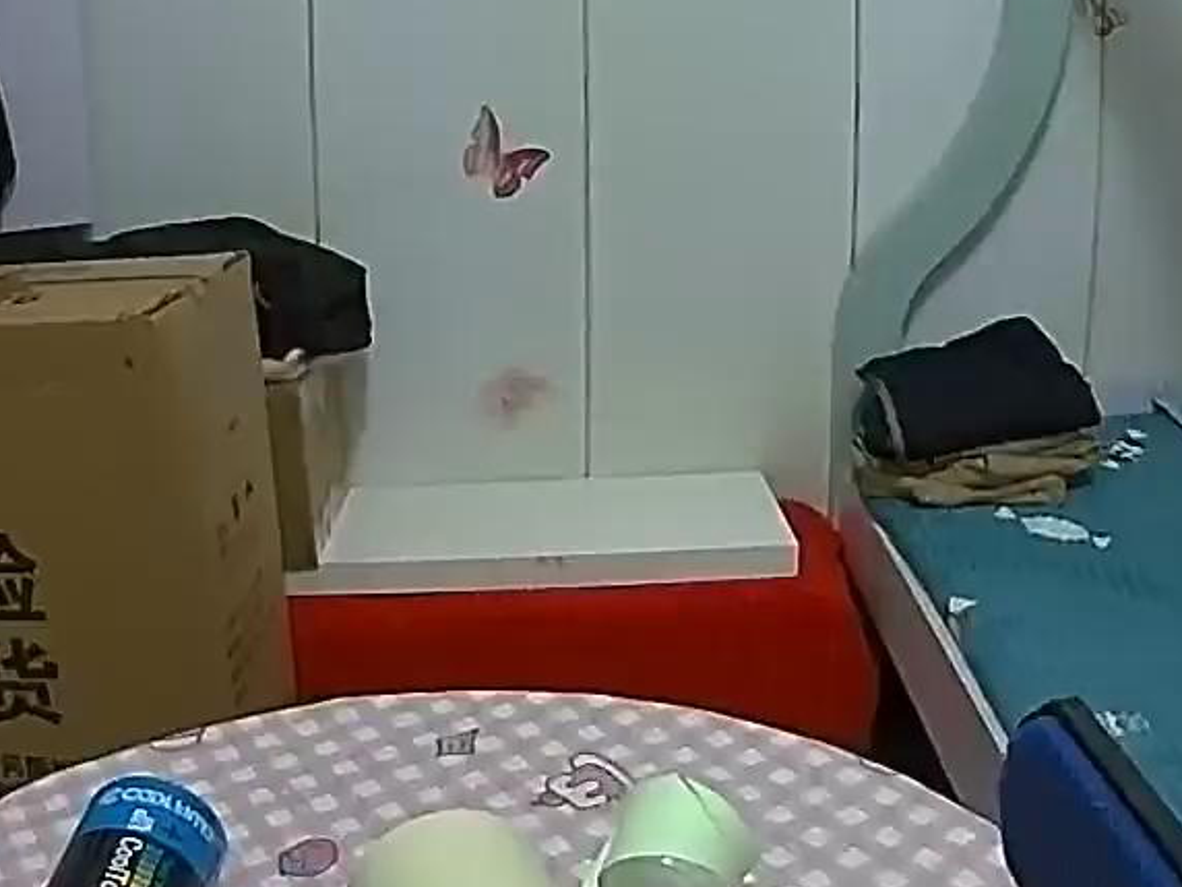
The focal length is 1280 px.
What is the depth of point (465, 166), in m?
1.846
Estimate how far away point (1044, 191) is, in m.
1.795
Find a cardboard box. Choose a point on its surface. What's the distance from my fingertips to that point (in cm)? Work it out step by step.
Where the fingertips would meet: at (488, 705), depth ≈ 12.9 cm
Cardboard box: at (313, 402), depth ≈ 168.7 cm
Ahead = object depth − fingertip depth = 168.7 − 12.9 = 155.8 cm
Right of the fingertips ≈ -21.9 cm
Down from the fingertips ≈ 2.8 cm
Distance = √(ahead² + right² + down²) = √(155.8² + (-21.9)² + 2.8²) = 157.4 cm
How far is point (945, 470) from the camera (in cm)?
162.2
